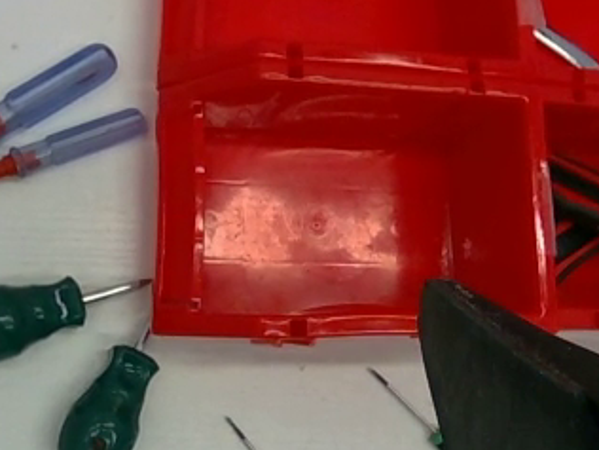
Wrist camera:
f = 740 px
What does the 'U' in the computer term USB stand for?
Universal

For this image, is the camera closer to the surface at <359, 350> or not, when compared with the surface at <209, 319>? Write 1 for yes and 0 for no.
0

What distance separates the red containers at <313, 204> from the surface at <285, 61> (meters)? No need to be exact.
Somewhere around 0.10 metres.

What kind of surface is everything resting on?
Everything is resting on a plain white surface that looks like a tabletop.

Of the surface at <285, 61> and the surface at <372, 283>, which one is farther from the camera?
That's the surface at <372, 283>.

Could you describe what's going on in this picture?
An open red plastic box with an empty main compartment sits on a white surface, seen from above. Screwdrivers with green handles and others with clear bluish handles lie around it, and some dark items are in a compartment on the right. A dark gripper finger reaches in from the lower right.

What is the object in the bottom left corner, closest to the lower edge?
A green-handled screwdriver

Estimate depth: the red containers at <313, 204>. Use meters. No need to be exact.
Depth: 0.40 metres.

